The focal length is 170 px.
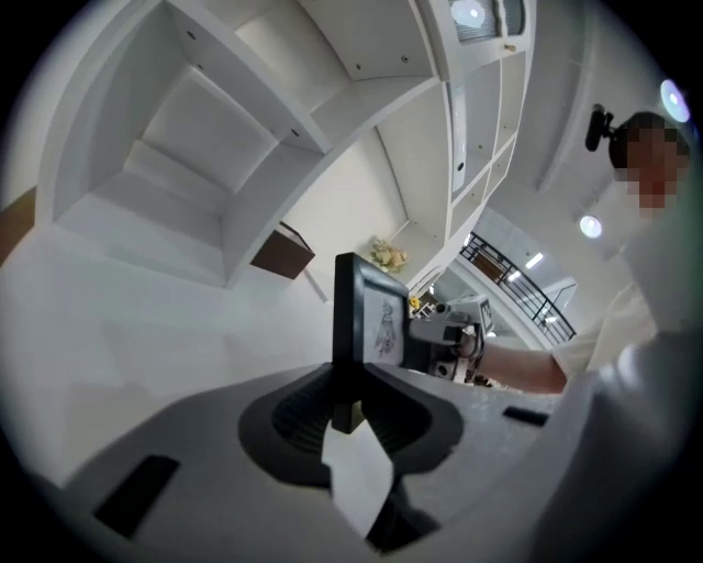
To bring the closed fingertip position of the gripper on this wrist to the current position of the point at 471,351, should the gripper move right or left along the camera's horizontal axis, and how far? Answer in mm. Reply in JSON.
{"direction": "right", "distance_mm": 169}

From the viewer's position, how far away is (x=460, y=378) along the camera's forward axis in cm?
20.9

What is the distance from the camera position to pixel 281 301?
330mm

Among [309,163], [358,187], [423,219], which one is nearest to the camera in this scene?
[309,163]

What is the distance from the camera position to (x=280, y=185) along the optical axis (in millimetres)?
216

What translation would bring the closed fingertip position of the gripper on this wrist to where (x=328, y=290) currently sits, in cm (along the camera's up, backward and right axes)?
(1.7, -46.1, -8.5)

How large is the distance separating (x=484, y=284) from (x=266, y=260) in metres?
4.764

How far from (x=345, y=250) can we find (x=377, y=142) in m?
0.438

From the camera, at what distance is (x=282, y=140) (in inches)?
9.93

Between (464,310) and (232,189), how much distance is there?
1.825 feet

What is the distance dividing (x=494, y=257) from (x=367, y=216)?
16.209 ft

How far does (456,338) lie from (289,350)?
254 mm

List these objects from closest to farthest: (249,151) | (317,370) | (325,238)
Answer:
1. (317,370)
2. (249,151)
3. (325,238)

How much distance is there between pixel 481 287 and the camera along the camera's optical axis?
3552mm

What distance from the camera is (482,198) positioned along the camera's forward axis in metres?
0.650

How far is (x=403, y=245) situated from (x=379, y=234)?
0.150 metres

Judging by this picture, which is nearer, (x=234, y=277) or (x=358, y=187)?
(x=234, y=277)

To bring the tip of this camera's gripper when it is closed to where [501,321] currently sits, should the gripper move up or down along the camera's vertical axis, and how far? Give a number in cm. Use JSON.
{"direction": "down", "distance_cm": 102.2}

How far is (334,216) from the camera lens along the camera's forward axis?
0.563m

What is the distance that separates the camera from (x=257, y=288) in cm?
29.7

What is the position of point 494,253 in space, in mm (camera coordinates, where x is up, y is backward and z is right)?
(762, -3773, 4050)

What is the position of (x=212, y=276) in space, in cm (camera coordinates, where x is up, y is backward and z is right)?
(0.6, -21.0, -21.1)

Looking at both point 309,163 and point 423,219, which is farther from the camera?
point 423,219

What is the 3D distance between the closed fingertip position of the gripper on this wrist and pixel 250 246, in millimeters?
207

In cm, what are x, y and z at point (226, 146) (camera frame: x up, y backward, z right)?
(29.6, -25.3, -27.4)

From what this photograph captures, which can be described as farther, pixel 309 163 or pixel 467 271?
pixel 467 271

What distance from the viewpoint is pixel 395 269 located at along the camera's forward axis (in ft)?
2.731
